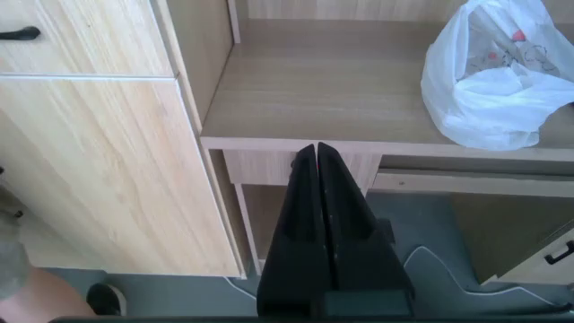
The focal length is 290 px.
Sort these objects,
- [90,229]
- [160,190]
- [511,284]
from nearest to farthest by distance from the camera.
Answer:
[160,190] → [90,229] → [511,284]

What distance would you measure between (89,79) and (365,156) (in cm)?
44.6

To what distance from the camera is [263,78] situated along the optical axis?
0.596 m

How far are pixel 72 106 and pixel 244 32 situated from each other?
0.437 m

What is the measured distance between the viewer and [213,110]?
20.70 inches

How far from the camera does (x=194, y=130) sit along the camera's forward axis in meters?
0.464

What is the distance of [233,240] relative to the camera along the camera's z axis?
2.492 ft

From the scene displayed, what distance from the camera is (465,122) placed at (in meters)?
0.452

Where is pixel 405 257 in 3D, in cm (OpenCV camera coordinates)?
(44.2, 33.2, 108.1)

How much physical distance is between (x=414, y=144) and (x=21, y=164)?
0.700 metres

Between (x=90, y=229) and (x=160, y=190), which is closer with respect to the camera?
(x=160, y=190)

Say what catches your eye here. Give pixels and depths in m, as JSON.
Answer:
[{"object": "bag", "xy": [499, 76], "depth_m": 0.434}]

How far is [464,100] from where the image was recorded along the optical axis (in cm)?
43.3

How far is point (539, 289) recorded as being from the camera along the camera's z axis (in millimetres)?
1023

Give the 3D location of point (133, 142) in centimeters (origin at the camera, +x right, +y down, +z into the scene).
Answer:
(-25.5, -4.4, 47.6)

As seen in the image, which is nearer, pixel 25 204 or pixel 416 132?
pixel 416 132

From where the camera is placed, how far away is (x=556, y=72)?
508 millimetres

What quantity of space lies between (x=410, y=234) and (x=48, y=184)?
113.4cm
